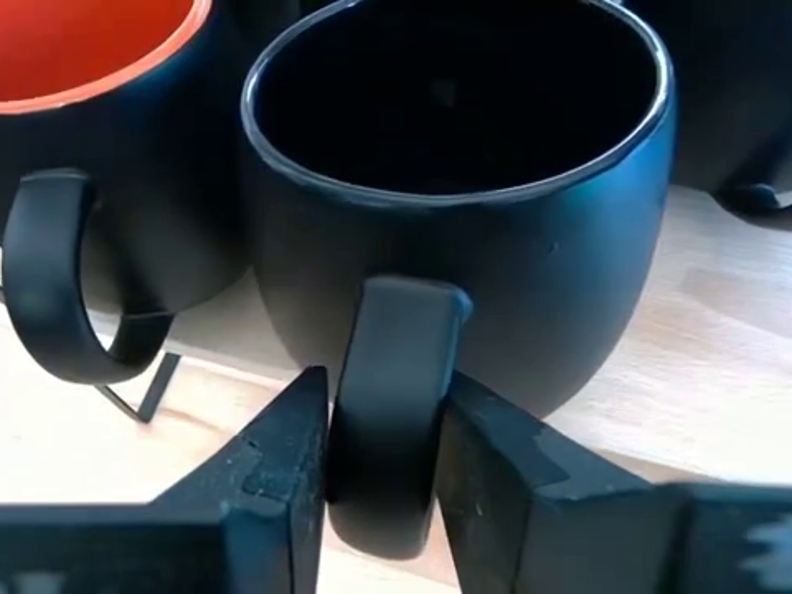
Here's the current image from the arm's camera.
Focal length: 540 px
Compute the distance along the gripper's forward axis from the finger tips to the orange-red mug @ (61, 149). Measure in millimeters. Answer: 31 millimeters
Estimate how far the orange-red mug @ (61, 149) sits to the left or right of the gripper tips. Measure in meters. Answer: Left 0.071 meters
